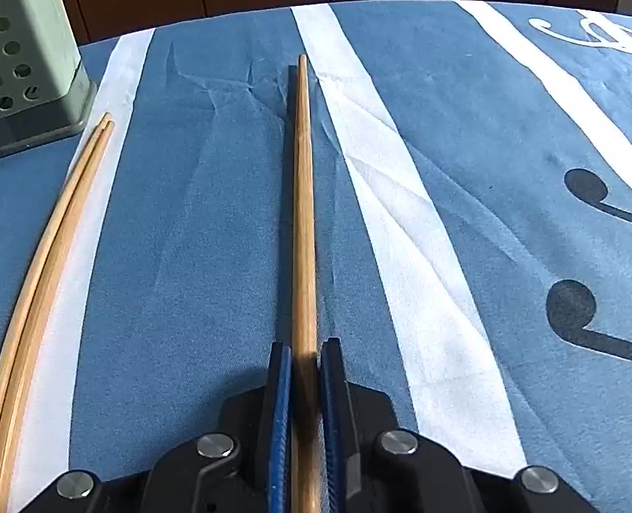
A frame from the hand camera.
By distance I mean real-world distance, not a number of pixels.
<question>What distance is there between point (40, 53) and point (148, 0)?</question>
<answer>approximately 1225 mm</answer>
<question>Is point (602, 129) at a shallower depth than point (148, 0)?</question>
<answer>yes</answer>
<question>Give the range difference of point (40, 53) relative to point (528, 398).</question>
<answer>approximately 58 mm</answer>
<question>So how far away from us is point (275, 463) in this picture?</question>
<answer>approximately 79 mm</answer>
<question>Report the point-to-point distance between point (321, 470) and point (275, 463).</question>
<answer>approximately 43 mm</answer>
<question>What depth would a depth sensor at the camera report for point (321, 470)?</question>
<answer>approximately 115 mm</answer>
<question>Point (601, 381) is how far from the camera?</question>
<answer>approximately 123 mm</answer>
